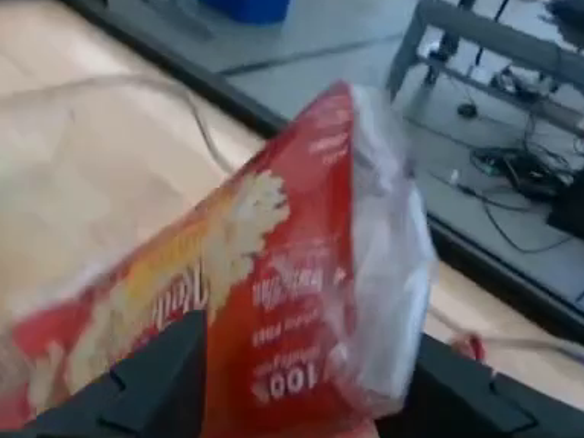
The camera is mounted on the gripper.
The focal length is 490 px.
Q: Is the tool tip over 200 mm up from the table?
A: nope
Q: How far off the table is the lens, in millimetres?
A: 214
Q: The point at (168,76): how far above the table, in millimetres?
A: 0
